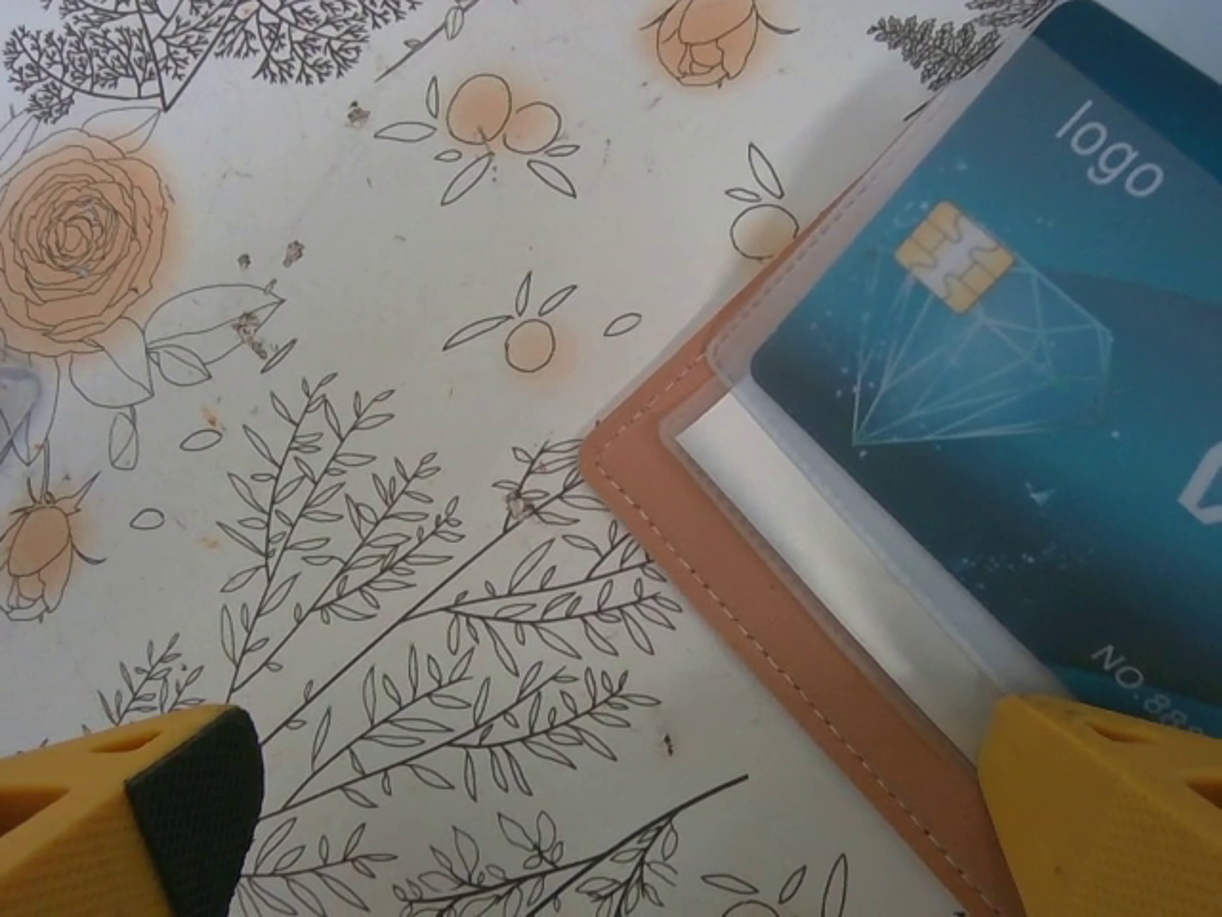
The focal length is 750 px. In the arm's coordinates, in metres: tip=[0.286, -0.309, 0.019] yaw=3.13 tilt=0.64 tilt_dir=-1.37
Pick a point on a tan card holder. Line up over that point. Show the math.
Tan card holder: at (802, 631)
Going straight down, the gripper lands at: (632, 722)
Gap right in the picture ≈ 0.024 m
Gap up in the picture ≈ 0.012 m
Picture right, in the arm's axes = (cos(yaw), sin(yaw)) = (cos(3.13), sin(3.13)) = (-1.000, 0.012)
Picture up, in the arm's axes = (-sin(yaw), cos(yaw)) = (-0.012, -1.000)
Move = gap right × picture right + gap up × picture up = 0.024 × (-1.000, 0.012) + 0.012 × (-0.012, -1.000) = (-0.024, -0.012) m
Goal = tip + move = (0.286, -0.309) + (-0.024, -0.012) = (0.262, -0.321) m
Length of the move = √((-0.024)² + (-0.012)²) = 0.027 m
Already lined up (within 0.02 m)? 0.027 ≥ 0.02, so no
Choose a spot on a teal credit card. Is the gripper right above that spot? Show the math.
Teal credit card: at (993, 363)
Going straight down, the gripper lands at: (632, 722)
Gap right in the picture ≈ 0.045 m
Gap up in the picture ≈ 0.044 m
Picture right, in the arm's axes = (cos(yaw), sin(yaw)) = (cos(3.13), sin(3.13)) = (-1.000, 0.012)
Picture up, in the arm's axes = (-sin(yaw), cos(yaw)) = (-0.012, -1.000)
Move = gap right × picture right + gap up × picture up = 0.045 × (-1.000, 0.012) + 0.044 × (-0.012, -1.000) = (-0.046, -0.043) m
Goal = tip + move = (0.286, -0.309) + (-0.046, -0.043) = (0.240, -0.352) m
Length of the move = √((-0.046)² + (-0.043)²) = 0.063 m
Lined up (within 0.02 m)? 0.063 ≥ 0.02, so no
